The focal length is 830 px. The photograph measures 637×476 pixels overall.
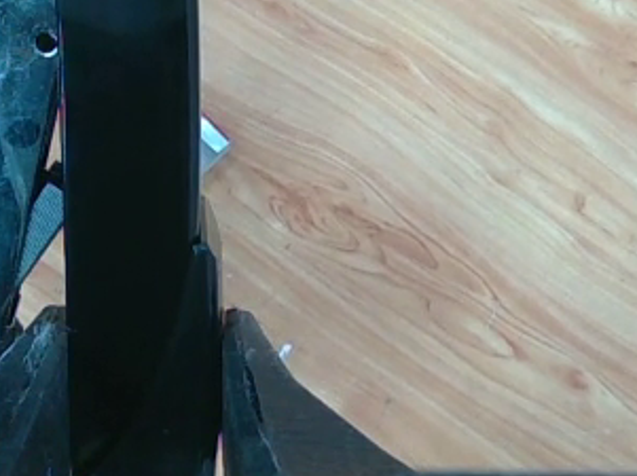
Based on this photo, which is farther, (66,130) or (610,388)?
(610,388)

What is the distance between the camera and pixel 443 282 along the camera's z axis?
0.395 meters

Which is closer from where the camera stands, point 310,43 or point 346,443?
point 346,443

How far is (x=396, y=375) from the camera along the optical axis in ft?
1.254

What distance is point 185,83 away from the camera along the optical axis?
0.371ft

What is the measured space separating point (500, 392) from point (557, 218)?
0.288ft

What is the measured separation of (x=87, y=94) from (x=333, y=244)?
11.19 inches

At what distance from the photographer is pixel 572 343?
39.9 centimetres

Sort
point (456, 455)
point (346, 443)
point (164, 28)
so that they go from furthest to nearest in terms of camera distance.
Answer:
1. point (456, 455)
2. point (164, 28)
3. point (346, 443)

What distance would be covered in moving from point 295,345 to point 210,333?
0.825 feet

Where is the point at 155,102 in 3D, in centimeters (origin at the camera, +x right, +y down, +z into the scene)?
(-2.3, -1.9, 11.3)

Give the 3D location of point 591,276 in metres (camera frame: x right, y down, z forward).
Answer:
(0.125, 0.018, 0.408)

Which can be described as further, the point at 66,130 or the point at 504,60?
the point at 504,60

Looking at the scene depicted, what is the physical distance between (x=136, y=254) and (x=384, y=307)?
0.903ft

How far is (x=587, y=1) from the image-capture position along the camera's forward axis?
44.2 centimetres

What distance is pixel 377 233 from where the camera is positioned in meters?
0.395

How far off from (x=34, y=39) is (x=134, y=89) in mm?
18

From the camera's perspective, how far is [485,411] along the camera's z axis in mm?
385

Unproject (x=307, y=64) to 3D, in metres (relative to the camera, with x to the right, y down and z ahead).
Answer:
(-0.006, -0.086, 0.409)

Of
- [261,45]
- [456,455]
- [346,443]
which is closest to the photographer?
[346,443]

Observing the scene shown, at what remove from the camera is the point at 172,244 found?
0.121 m

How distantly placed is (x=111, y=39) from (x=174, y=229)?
0.095 feet

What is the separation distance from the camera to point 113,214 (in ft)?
0.384
